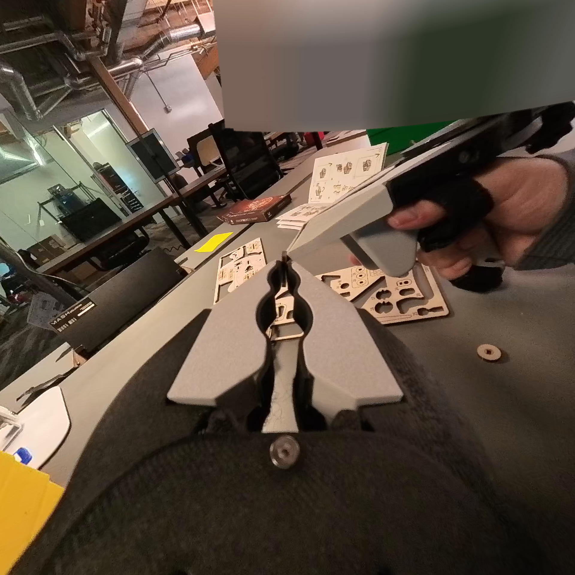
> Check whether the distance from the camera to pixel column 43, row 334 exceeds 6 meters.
No
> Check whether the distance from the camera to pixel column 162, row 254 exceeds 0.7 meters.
No
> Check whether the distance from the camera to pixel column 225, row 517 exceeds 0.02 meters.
Yes
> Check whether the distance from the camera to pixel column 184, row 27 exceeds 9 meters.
No
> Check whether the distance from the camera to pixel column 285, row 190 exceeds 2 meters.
No
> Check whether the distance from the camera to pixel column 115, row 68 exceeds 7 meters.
No
